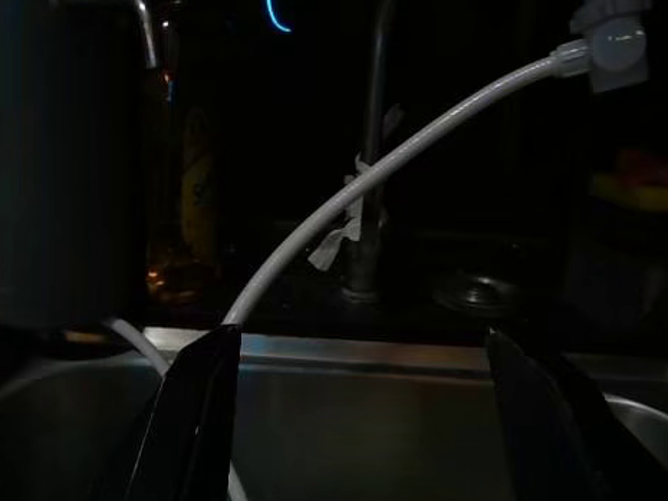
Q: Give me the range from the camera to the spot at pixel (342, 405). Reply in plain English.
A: The z-distance from the camera to the spot at pixel (342, 405) is 16.6 inches.
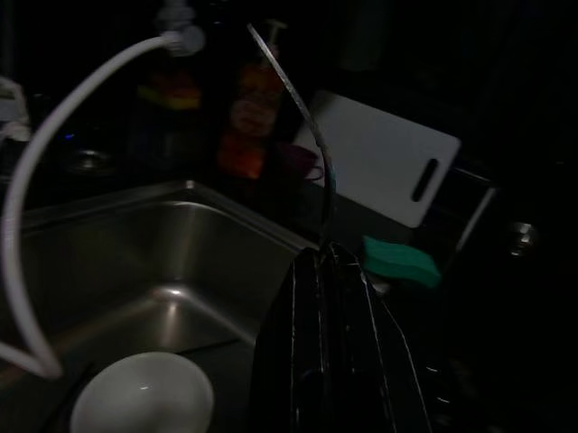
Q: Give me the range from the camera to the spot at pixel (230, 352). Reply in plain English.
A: The z-distance from the camera to the spot at pixel (230, 352) is 21.8 inches.
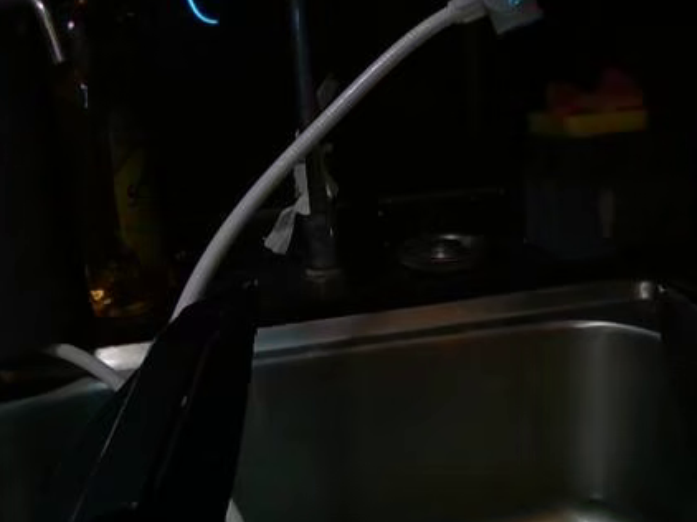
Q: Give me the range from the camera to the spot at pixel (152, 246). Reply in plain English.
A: The z-distance from the camera to the spot at pixel (152, 246) is 20.3 inches.
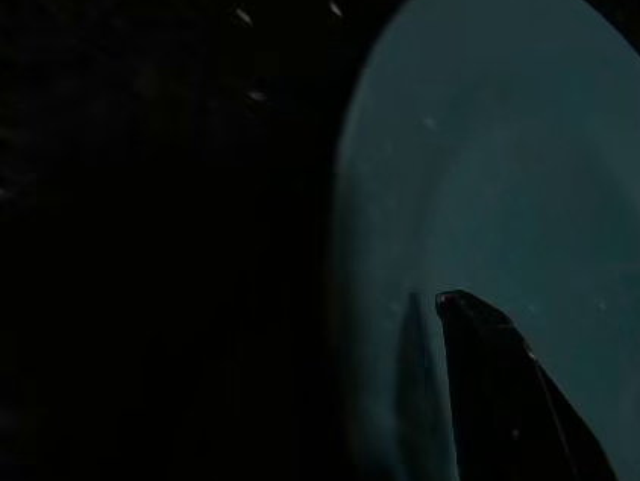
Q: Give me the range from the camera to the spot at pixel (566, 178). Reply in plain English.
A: The z-distance from the camera to the spot at pixel (566, 178) is 6.9 inches.
